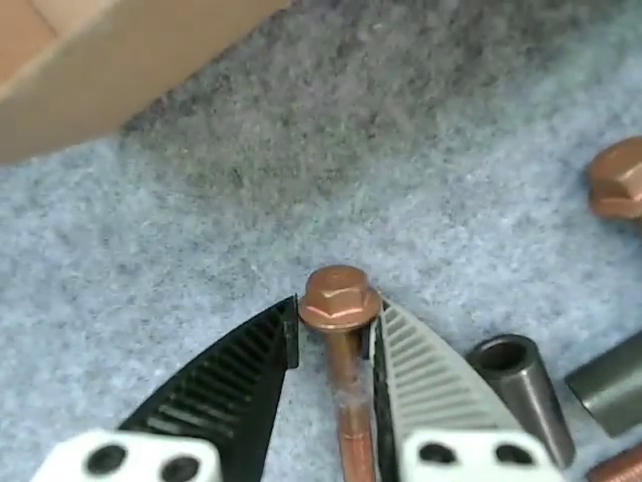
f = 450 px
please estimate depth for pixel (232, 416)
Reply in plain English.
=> Estimated at 8.5 cm.
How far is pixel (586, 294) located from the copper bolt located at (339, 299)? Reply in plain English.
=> Straight line: 6.4 cm.
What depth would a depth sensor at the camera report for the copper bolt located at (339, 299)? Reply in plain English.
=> Approximately 10.4 cm.
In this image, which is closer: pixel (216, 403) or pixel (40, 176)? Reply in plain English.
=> Pixel (216, 403) is closer.
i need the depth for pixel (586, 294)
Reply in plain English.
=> About 11.5 cm from the camera.
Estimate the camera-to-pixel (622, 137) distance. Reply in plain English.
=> 10.2 cm or so.
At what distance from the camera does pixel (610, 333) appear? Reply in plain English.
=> 11.8 cm, roughly.
